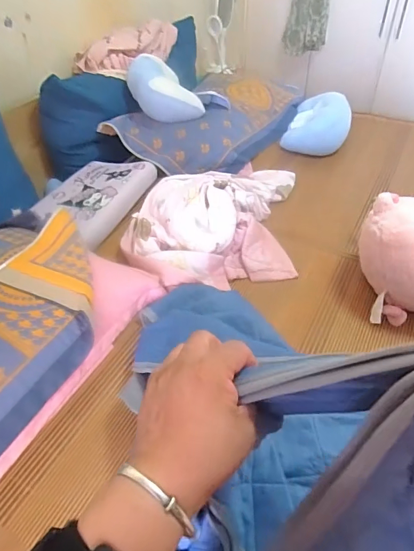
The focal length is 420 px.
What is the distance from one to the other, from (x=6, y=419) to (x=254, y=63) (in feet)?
7.87

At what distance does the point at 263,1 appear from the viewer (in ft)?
7.40

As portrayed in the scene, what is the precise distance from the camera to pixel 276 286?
959 mm

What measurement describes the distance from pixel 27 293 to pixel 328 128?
1.13m

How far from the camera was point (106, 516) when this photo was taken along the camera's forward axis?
0.23 metres

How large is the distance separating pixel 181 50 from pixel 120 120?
557 millimetres

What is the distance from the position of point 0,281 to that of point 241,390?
26.38 inches

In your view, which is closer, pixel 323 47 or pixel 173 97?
pixel 173 97

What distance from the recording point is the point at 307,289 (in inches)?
37.77

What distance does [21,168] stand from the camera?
1.19 metres

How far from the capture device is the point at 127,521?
0.23 metres

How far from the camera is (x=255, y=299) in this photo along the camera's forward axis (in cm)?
93.3

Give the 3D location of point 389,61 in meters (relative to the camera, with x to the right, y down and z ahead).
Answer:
(1.000, -1.176, 2.282)

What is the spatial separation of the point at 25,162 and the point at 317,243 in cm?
88.6

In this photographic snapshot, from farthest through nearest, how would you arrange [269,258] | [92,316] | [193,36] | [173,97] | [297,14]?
[297,14] → [193,36] → [173,97] → [269,258] → [92,316]

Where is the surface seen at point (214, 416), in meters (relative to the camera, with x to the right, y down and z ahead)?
(0.004, 0.086, 0.253)

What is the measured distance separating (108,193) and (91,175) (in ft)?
0.46

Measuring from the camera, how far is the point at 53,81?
3.802 feet

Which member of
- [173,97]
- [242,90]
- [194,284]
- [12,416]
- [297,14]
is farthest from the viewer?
[297,14]

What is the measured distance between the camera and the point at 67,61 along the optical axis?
4.647 feet

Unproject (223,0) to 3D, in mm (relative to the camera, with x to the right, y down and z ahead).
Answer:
(80, -1355, 2049)

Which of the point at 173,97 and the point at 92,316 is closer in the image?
the point at 92,316
